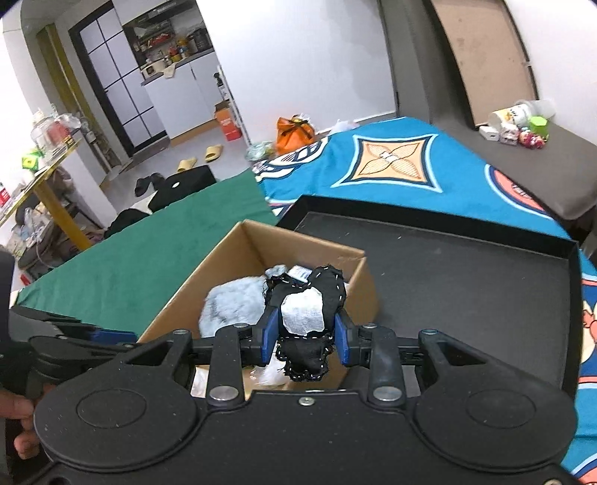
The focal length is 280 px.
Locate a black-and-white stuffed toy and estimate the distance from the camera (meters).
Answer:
[306, 317], 0.119 meters

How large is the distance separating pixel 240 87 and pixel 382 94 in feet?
2.561

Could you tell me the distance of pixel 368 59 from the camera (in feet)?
3.970

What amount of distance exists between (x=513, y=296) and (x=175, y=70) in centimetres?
259.4

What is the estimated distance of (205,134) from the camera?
2.186 meters

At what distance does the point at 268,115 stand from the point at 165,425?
4.754 ft

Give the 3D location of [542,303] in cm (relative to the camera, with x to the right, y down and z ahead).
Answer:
(24.9, 6.1, 21.1)

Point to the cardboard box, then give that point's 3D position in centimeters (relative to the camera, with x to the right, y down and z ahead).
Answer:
(258, 243), at (-5.3, -0.3, 29.8)

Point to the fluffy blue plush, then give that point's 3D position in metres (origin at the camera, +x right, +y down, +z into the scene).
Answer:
(231,306), at (-0.067, 0.054, 0.240)

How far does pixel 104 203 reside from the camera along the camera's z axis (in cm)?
145.6

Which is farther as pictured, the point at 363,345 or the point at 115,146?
the point at 115,146

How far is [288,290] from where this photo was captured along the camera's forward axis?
129 millimetres

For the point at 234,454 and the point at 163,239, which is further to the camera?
the point at 163,239

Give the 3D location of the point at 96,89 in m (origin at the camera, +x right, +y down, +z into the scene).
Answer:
(-2.225, -1.655, 1.955)

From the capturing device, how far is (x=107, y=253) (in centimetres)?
52.8

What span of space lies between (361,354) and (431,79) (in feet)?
2.187

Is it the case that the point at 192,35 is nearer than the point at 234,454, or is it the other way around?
the point at 234,454

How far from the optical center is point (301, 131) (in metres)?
1.218

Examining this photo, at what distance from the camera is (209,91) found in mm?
2046

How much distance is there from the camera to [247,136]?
1.381m
